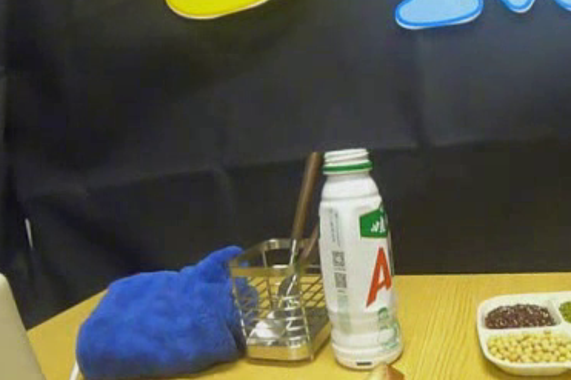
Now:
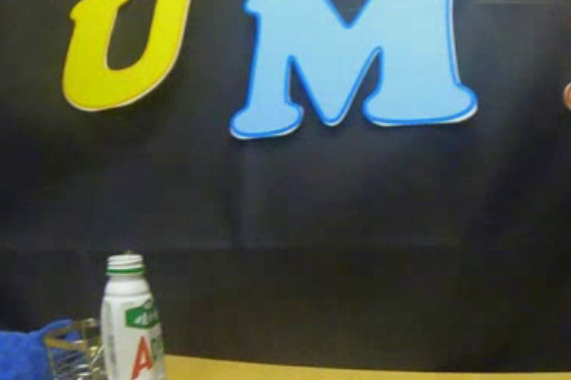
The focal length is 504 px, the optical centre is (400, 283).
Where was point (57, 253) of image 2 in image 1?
[187, 178]
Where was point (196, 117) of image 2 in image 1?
[345, 13]
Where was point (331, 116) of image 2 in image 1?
[518, 2]
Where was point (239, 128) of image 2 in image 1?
[407, 18]
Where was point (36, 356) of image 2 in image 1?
[211, 295]
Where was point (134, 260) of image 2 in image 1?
[356, 155]
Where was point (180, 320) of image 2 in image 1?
hidden
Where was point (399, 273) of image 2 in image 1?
out of view
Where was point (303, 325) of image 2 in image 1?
[507, 230]
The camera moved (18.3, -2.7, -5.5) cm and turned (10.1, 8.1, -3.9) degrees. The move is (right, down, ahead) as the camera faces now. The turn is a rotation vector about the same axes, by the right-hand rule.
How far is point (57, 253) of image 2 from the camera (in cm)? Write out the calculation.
Same point in image 1: (187, 178)
Lens distortion: too large to triangulate
Depth by eye ≈ 74.0 cm
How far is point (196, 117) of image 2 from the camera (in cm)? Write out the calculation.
Same point in image 1: (345, 13)
Lens distortion: too large to triangulate
Depth by eye ≈ 69.0 cm
